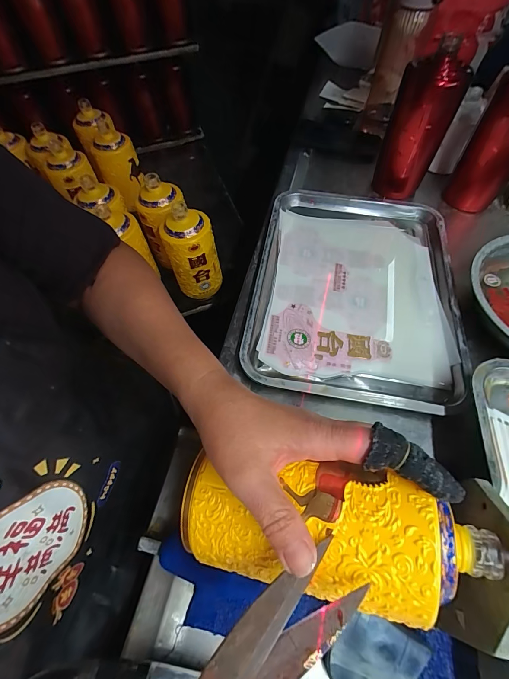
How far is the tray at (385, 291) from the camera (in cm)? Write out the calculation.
Opposite edges: (238, 353), (469, 353)
Physical size ≈ 30.8 cm
Apparent size = 469 - 238 = 231 px
Focal length ≈ 320 px
Depth = focal length × physical size / apparent size = 320 × 30.8 / 231 = 42.7 cm
